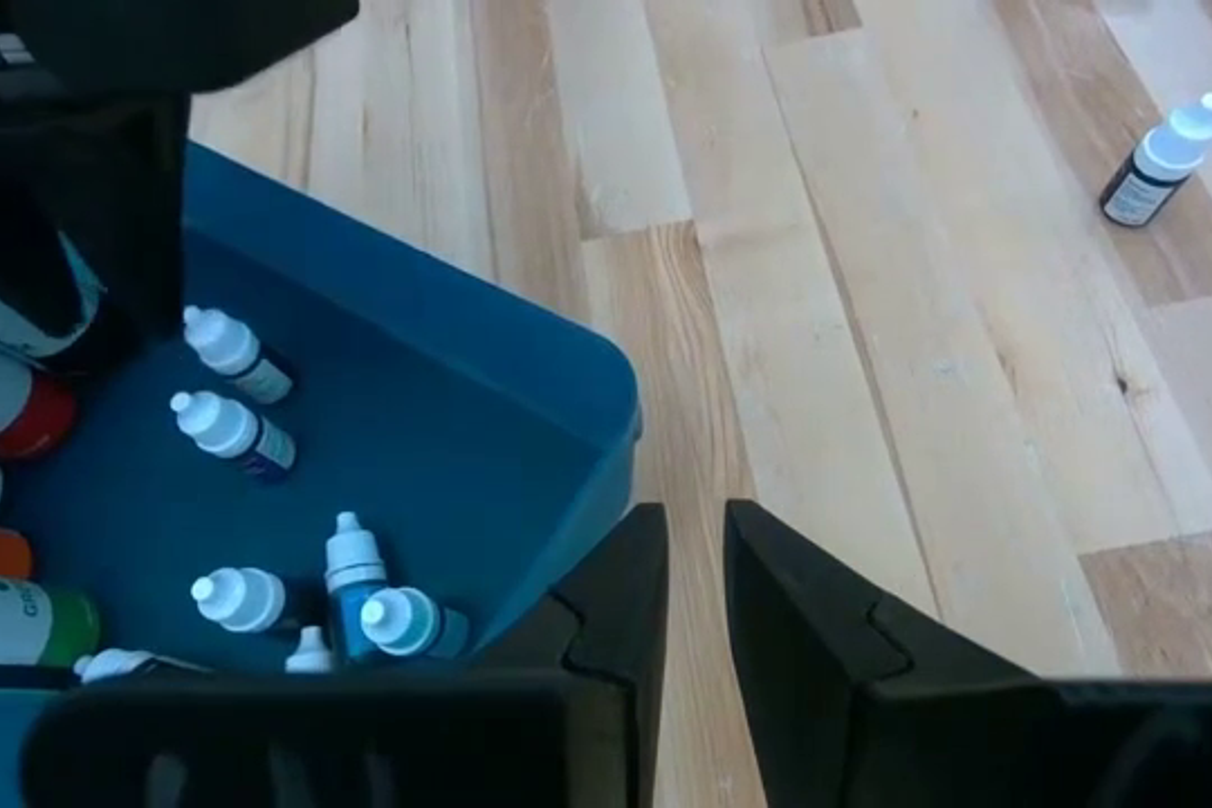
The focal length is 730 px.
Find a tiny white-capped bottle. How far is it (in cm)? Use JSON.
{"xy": [232, 434], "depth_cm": 22.3}
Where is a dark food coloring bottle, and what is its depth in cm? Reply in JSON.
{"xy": [1159, 167], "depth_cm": 22.7}
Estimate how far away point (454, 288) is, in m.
0.207
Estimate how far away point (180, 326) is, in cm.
21.4
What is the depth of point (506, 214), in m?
0.288
